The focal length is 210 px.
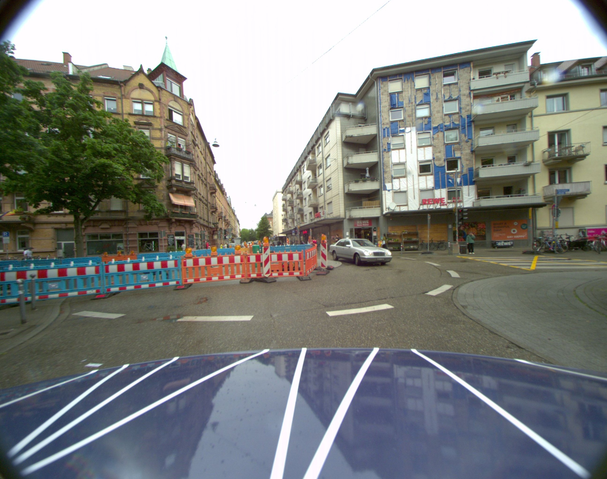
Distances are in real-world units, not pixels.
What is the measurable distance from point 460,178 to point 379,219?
25.9 ft

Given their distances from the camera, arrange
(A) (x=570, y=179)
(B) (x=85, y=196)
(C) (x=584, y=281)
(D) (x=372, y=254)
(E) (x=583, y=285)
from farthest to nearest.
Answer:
(A) (x=570, y=179) → (B) (x=85, y=196) → (D) (x=372, y=254) → (C) (x=584, y=281) → (E) (x=583, y=285)

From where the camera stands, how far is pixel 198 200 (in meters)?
28.4

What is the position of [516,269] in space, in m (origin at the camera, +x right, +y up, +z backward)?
(9.37, -1.22, -9.42)

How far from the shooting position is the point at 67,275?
20.5 feet

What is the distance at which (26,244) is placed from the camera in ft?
75.8

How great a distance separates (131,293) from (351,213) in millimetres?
18655

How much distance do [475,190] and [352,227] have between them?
450 inches

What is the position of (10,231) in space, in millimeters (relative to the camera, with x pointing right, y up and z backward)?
(-27681, 978, -20033)

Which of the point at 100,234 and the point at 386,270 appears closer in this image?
the point at 386,270

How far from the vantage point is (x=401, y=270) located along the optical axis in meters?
10.1

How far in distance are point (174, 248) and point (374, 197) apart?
22.1 metres

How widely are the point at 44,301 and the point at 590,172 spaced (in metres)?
34.6

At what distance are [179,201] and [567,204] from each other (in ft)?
121

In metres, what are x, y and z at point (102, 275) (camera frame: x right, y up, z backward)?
(-6.25, -1.04, -6.60)

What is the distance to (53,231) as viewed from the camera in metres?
20.9

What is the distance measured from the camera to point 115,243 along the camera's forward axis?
22.1 m

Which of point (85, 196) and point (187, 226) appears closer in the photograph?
point (85, 196)

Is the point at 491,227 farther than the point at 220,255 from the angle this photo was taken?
No

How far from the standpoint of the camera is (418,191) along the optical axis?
20.4 meters

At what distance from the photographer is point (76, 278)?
20.8ft

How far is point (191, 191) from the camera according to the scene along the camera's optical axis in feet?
81.2

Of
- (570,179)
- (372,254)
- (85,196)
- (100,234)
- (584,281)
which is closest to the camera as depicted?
(584,281)
